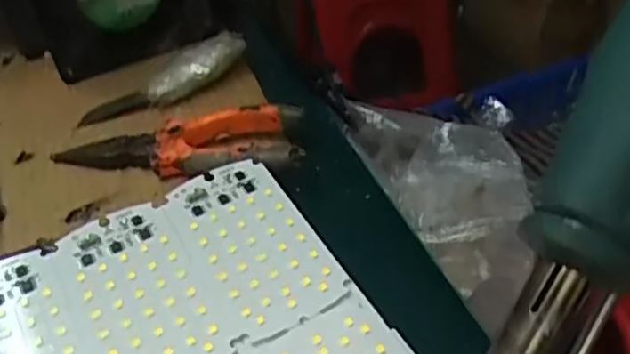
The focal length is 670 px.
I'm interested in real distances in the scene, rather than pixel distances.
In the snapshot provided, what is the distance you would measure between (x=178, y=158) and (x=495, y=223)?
29.4 cm

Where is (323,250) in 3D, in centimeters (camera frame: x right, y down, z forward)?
(0.3, 3.0, 27.8)

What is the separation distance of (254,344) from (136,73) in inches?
10.66

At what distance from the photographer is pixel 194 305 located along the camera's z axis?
0.863 ft

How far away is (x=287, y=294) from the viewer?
0.265m

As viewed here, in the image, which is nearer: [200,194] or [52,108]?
[200,194]

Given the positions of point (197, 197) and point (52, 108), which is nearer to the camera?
point (197, 197)

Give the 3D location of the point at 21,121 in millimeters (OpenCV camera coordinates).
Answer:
(-193, -37, 442)

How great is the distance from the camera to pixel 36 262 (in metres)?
0.276

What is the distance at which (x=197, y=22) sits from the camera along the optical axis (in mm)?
485

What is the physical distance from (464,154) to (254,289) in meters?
0.410

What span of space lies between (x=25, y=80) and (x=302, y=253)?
12.05 inches

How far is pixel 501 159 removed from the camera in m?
0.622

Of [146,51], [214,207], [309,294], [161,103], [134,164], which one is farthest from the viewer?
[146,51]

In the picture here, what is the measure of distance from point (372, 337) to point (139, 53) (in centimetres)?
31.3

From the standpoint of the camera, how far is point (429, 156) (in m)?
0.645

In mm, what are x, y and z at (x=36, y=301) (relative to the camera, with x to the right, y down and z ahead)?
(-109, 49, 264)

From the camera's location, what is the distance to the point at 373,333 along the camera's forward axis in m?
0.252

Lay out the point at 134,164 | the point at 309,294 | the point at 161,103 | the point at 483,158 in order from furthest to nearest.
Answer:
1. the point at 483,158
2. the point at 161,103
3. the point at 134,164
4. the point at 309,294

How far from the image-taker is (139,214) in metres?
0.292

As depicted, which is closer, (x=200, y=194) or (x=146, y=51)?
(x=200, y=194)

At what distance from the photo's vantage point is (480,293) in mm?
482

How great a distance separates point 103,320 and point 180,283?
0.032m
